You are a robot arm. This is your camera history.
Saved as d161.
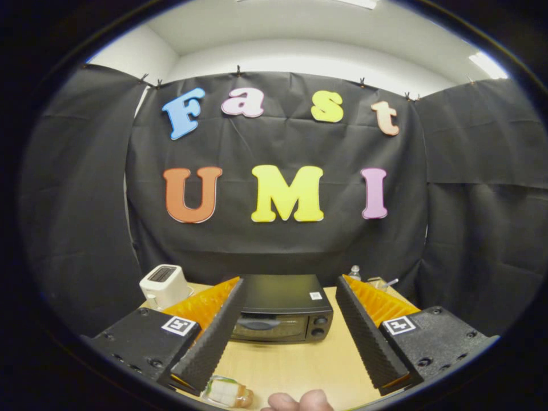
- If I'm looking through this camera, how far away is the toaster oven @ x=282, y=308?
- Looks like 0.397 m.
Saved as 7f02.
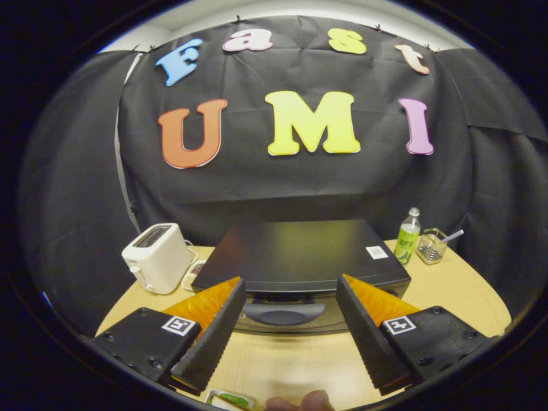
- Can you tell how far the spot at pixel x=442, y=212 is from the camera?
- 0.623 m, roughly.
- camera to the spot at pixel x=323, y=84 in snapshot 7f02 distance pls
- Around 0.543 m.
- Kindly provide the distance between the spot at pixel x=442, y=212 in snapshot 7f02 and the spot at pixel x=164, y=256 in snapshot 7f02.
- Around 1.151 m, point to point.
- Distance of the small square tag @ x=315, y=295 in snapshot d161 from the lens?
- Depth: 0.452 m.
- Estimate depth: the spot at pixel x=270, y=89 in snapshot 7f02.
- It's about 0.566 m away.
